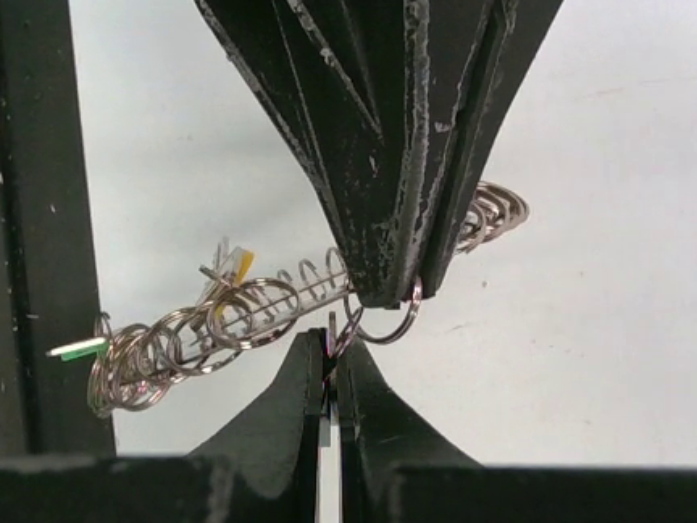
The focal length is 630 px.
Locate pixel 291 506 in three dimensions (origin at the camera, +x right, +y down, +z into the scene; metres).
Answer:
(-0.004, 0.016, 0.042)

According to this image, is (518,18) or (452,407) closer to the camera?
(518,18)

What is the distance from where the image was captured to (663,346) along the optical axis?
495 mm

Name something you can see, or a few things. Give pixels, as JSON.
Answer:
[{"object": "keyring", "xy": [199, 323]}]

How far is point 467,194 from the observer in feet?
0.389

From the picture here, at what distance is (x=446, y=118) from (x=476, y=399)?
34.7 cm

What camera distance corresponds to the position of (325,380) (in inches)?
4.31

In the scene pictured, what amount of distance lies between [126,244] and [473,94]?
28.1cm

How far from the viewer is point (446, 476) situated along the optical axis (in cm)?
3.4

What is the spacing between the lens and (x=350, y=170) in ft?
0.390

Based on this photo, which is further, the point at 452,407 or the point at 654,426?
the point at 654,426

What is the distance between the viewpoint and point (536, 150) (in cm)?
46.1

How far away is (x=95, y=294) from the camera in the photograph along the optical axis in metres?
0.341

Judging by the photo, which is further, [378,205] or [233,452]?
[378,205]

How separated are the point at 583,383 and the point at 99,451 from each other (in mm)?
331

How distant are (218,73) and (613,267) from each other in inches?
12.59

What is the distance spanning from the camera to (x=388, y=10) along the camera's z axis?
9.5 cm

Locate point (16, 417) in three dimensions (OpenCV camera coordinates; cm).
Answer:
(-17.0, 8.0, 31.6)
